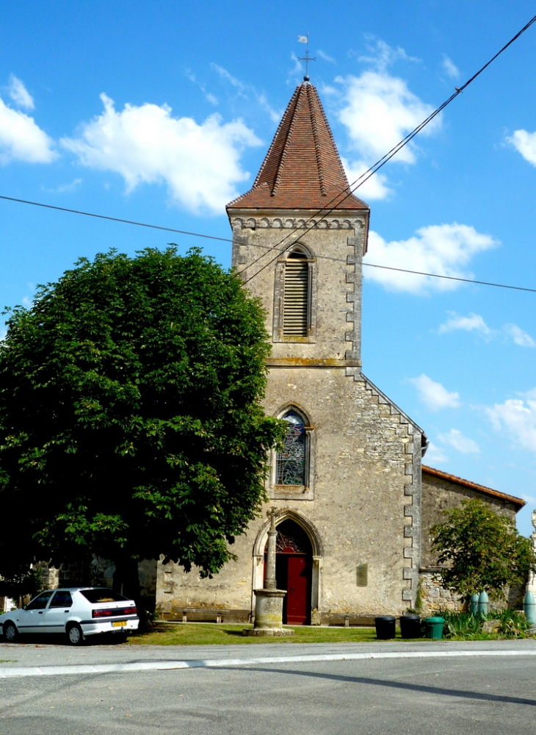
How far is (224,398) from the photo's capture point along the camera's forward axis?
21.4 metres

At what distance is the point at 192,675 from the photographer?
12.4 meters

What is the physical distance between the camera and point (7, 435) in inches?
822

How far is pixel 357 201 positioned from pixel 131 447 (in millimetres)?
13323

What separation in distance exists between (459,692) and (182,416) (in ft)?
36.6

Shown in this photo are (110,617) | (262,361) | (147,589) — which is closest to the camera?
(110,617)

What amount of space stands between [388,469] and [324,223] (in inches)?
339

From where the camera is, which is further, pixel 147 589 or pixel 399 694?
pixel 147 589

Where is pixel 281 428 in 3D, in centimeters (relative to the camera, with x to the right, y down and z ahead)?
(36, 165, 2248)

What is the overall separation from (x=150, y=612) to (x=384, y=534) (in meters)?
7.39

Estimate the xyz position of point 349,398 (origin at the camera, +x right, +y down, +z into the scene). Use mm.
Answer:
(2599, 1000, 26812)

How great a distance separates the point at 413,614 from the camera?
21.3 meters

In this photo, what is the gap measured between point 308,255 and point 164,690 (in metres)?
19.5

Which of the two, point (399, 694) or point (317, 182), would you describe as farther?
point (317, 182)

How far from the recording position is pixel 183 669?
43.3ft

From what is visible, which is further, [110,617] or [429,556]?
[429,556]

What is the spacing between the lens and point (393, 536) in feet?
84.1

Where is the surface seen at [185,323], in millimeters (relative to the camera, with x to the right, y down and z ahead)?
(-2116, -1138, 21438)

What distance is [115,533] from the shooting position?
19.9 metres

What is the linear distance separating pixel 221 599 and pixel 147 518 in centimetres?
677

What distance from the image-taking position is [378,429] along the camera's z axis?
26547 millimetres

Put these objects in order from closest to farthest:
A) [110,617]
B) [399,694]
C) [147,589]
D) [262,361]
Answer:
[399,694], [110,617], [262,361], [147,589]

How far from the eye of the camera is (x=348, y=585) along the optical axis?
2536 cm
